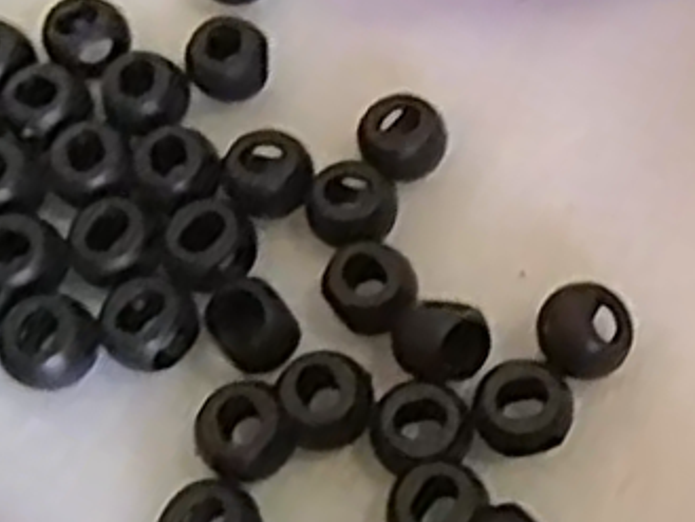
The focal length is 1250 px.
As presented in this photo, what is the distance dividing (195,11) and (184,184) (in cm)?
5.1

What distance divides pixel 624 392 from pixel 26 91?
14.5 cm

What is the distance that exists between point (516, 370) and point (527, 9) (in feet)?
0.317

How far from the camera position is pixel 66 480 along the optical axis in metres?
0.262

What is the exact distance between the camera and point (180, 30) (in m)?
0.299

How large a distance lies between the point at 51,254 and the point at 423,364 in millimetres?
84

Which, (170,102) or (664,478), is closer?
(664,478)

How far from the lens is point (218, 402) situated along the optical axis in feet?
0.808

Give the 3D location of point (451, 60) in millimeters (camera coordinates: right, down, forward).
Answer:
(24, -47, 289)

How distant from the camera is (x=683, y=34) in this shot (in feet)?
0.933

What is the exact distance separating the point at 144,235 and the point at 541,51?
9.8 centimetres

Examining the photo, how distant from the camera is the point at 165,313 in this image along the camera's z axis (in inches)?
10.17

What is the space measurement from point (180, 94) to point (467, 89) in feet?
0.210

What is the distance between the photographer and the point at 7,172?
279mm

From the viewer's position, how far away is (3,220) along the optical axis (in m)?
0.269

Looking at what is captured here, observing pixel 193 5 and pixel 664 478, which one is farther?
pixel 193 5

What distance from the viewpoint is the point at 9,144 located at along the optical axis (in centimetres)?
28.2

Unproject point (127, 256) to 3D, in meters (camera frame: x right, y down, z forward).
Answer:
(-0.044, -0.001, 0.265)

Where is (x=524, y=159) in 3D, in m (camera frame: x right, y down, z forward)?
(0.039, -0.022, 0.274)

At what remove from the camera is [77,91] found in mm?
286
